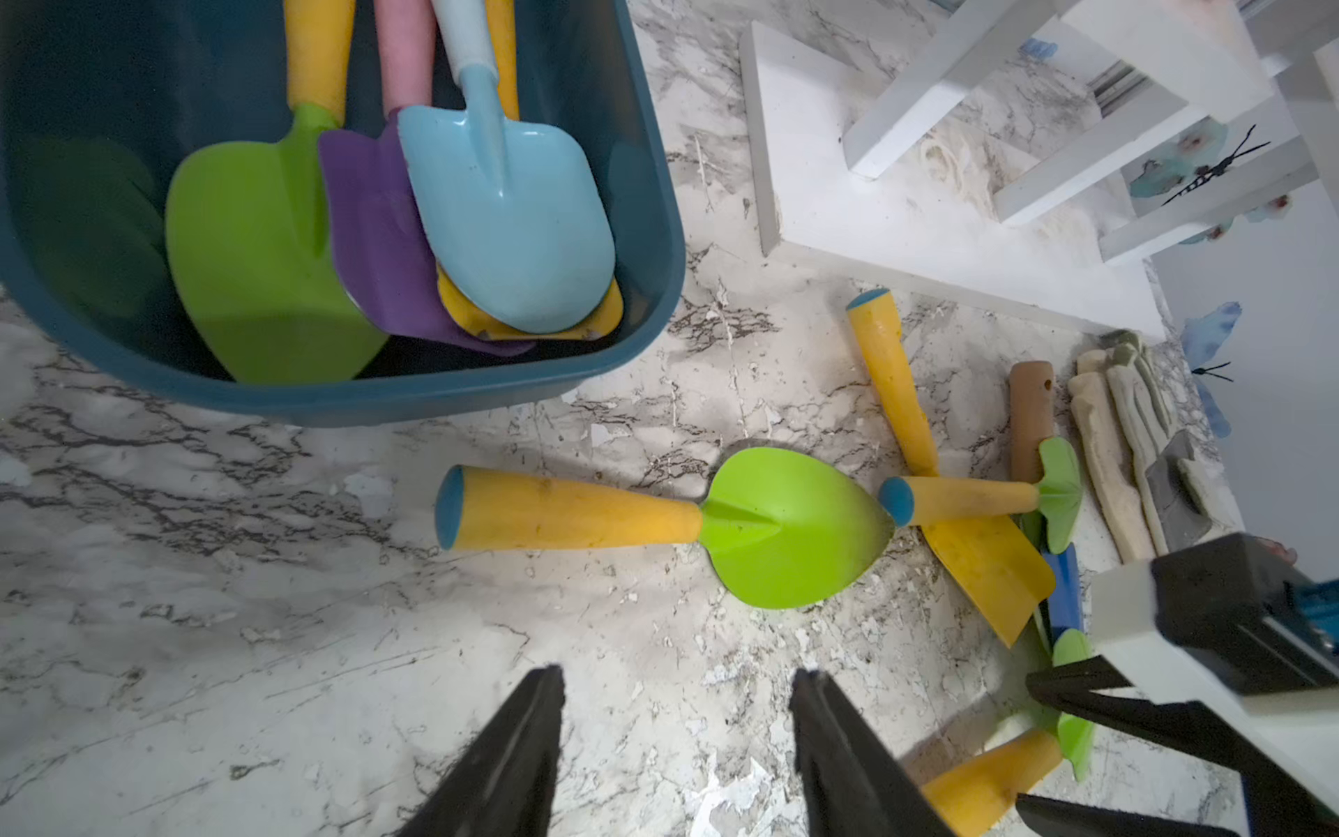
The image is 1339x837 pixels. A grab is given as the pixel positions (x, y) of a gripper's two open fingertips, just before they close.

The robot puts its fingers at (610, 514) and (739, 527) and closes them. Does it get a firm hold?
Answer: No

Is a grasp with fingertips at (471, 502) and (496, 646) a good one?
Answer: No

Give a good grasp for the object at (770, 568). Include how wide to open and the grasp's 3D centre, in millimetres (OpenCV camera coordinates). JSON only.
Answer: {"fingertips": [[675, 446], [682, 601]], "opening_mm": 63, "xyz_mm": [2, 39, 209]}

